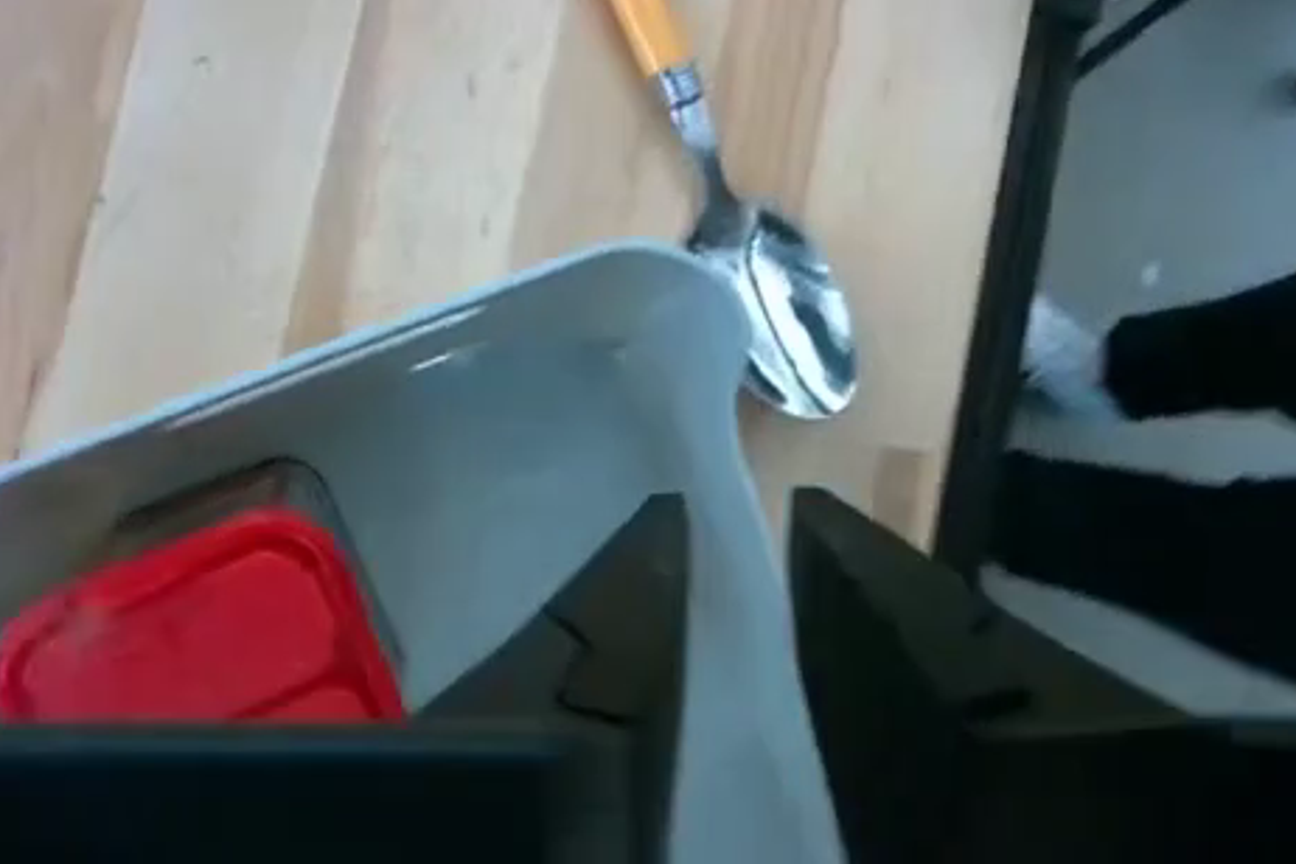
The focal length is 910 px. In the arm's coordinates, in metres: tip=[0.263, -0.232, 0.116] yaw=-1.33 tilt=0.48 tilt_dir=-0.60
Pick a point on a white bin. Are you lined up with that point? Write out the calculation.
White bin: at (500, 416)
Going straight down, the gripper lands at: (514, 430)
Offset right in the image ≈ -0.003 m
Offset up in the image ≈ 0.004 m
Image right, in the arm's axes = (cos(yaw), sin(yaw)) = (cos(-1.33), sin(-1.33)) = (0.238, -0.971)
Image up, in the arm's axes = (-sin(yaw), cos(yaw)) = (0.971, 0.238)
Move = offset right × image right + offset up × image up = -0.003 × (0.238, -0.971) + 0.004 × (0.971, 0.238) = (0.003, 0.004) m
Goal = tip + move = (0.263, -0.232) + (0.003, 0.004) = (0.266, -0.228) m
Distance to move = √(0.003² + 0.004²) = 0.005 m
Lined up (within 0.02 m)? 0.005 < 0.02, so yes
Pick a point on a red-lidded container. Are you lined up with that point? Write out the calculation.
Red-lidded container: at (214, 629)
Going straight down, the gripper lands at: (514, 430)
Offset right in the image ≈ -0.061 m
Offset up in the image ≈ -0.018 m
Image right, in the arm's axes = (cos(yaw), sin(yaw)) = (cos(-1.33), sin(-1.33)) = (0.238, -0.971)
Image up, in the arm's axes = (-sin(yaw), cos(yaw)) = (0.971, 0.238)
Move = offset right × image right + offset up × image up = -0.061 × (0.238, -0.971) + (-0.018) × (0.971, 0.238) = (-0.032, 0.055) m
Goal = tip + move = (0.263, -0.232) + (-0.032, 0.055) = (0.231, -0.177) m
Distance to move = √((-0.032)² + 0.055²) = 0.064 m
Lined up (within 0.02 m)? 0.064 ≥ 0.02, so no
